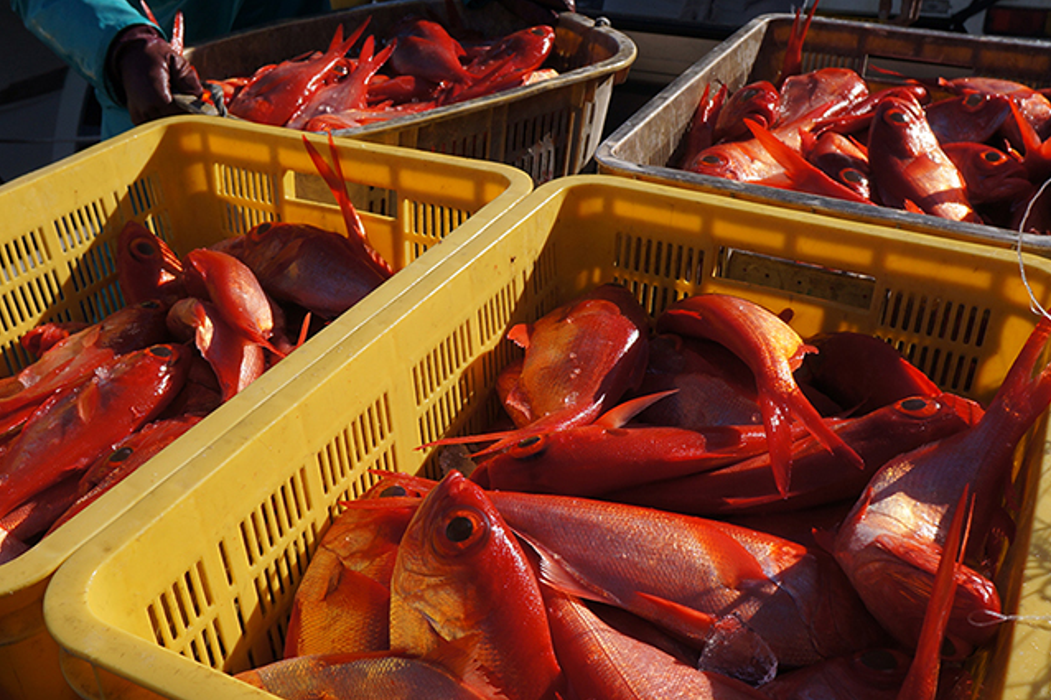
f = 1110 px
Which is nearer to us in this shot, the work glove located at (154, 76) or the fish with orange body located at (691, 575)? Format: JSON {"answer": "fish with orange body"}
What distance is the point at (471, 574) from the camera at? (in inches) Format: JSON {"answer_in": 28}
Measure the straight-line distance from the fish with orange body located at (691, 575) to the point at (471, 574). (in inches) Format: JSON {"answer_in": 6}
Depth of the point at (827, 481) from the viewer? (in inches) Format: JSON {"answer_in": 33}
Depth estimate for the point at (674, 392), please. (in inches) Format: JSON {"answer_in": 36}
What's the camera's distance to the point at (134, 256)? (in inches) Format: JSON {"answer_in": 42}
